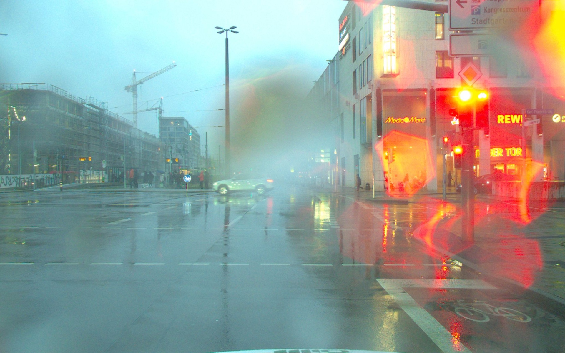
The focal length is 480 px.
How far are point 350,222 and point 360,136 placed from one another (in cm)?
1046

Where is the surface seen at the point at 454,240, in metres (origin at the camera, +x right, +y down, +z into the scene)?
(3.81, 1.44, 10.82)

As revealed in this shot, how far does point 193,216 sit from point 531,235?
31226 mm

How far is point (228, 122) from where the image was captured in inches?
1792

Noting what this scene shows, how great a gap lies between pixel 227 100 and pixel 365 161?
16138mm

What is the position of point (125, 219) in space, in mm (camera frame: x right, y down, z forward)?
(-5030, 1377, 14809)

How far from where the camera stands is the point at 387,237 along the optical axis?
48764 mm

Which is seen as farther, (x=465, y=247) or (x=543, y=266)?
(x=465, y=247)

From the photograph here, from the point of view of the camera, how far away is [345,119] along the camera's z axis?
194 ft

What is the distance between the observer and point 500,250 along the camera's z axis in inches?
384

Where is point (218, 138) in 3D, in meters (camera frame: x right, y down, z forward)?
(-5.74, -2.80, 39.47)

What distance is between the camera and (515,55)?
34.7 ft

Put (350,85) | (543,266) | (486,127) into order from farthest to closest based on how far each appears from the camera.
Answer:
1. (350,85)
2. (486,127)
3. (543,266)

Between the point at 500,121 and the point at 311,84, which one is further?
the point at 311,84

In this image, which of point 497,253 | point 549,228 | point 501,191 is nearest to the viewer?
point 497,253

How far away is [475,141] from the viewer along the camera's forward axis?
4875 cm

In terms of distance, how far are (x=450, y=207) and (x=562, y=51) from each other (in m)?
3.98

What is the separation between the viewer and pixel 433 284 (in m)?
6.68

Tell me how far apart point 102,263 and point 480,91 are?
4451 cm

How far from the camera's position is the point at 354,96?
54.1 meters

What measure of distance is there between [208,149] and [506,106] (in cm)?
3078

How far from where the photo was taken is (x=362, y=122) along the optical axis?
55981 mm

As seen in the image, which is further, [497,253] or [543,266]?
[497,253]
